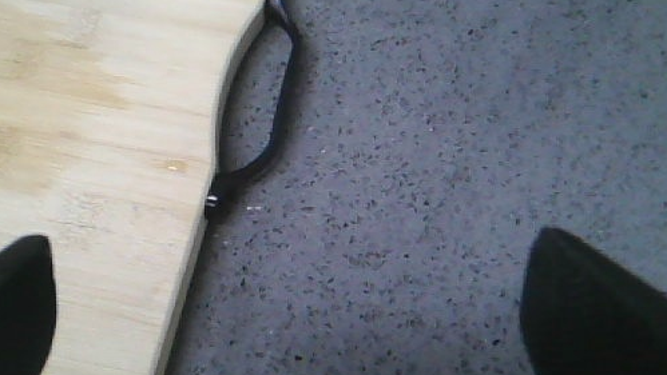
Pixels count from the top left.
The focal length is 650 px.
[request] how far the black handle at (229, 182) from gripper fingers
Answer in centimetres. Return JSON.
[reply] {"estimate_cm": 13.2}
